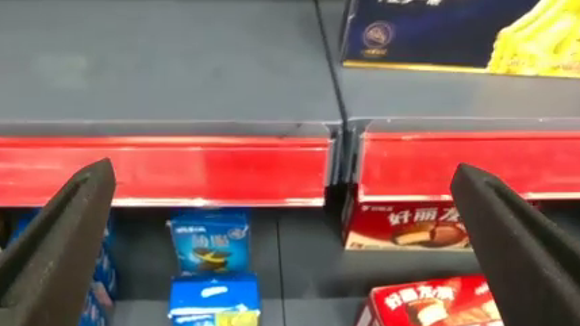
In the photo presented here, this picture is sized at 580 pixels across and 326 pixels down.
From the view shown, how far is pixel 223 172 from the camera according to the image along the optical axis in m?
0.25

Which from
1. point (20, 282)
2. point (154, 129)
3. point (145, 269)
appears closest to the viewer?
point (20, 282)

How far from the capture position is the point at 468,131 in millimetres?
264

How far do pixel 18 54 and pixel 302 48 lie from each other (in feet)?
0.61

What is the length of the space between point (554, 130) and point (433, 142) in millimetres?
73

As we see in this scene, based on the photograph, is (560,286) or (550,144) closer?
(560,286)

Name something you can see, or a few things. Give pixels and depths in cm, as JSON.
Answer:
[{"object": "dark blue box", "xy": [460, 7], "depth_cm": 26.3}]

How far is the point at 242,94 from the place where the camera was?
265mm

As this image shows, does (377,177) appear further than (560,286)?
Yes

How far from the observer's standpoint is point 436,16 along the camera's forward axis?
266mm

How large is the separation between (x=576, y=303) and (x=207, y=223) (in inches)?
19.87

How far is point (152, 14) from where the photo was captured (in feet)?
1.05

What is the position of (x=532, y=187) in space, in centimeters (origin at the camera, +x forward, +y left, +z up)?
(27.8, -14.5, -1.5)

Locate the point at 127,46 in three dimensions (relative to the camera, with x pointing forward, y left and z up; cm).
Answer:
(29.0, 10.8, 7.7)

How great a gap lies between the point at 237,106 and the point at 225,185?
47mm

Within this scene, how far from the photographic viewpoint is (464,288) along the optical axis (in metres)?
0.52

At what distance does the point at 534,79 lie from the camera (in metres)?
0.29

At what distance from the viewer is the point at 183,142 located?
0.24 meters
